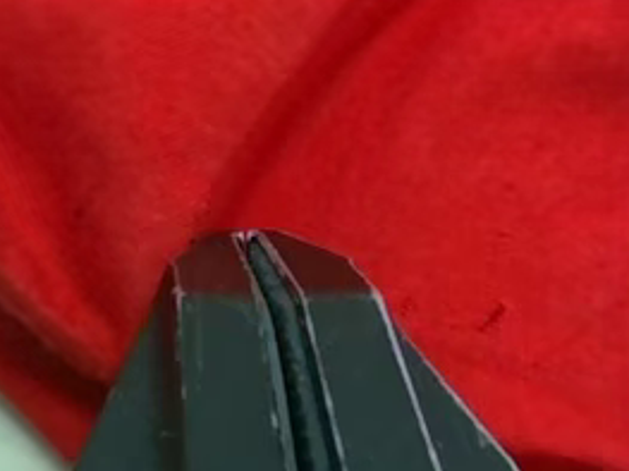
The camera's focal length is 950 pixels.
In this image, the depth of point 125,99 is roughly 9.5 cm.
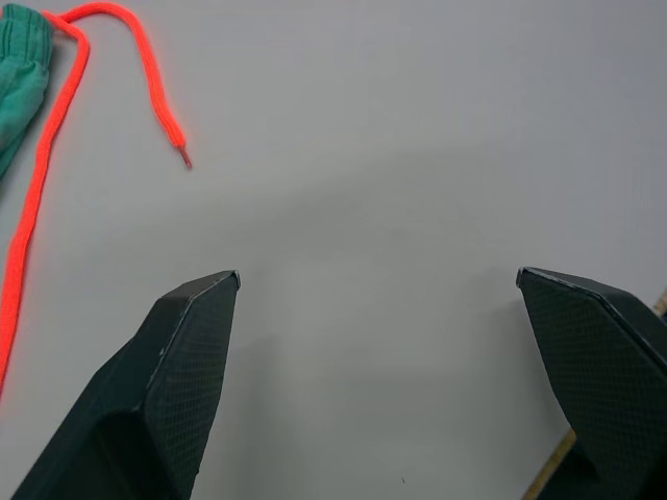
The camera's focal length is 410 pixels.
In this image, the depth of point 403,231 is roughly 12.3 cm.
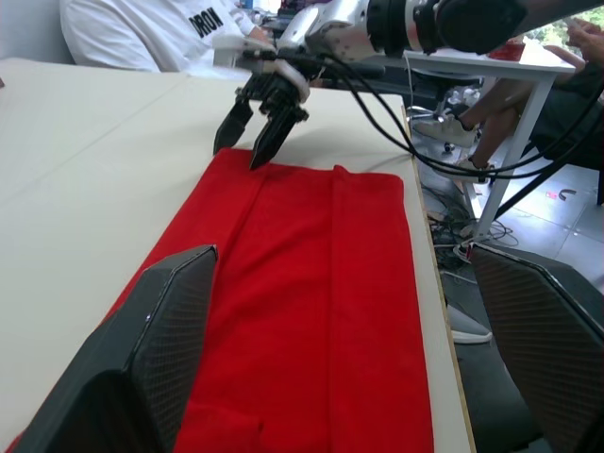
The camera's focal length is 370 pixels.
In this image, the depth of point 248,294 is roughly 25.6 cm.
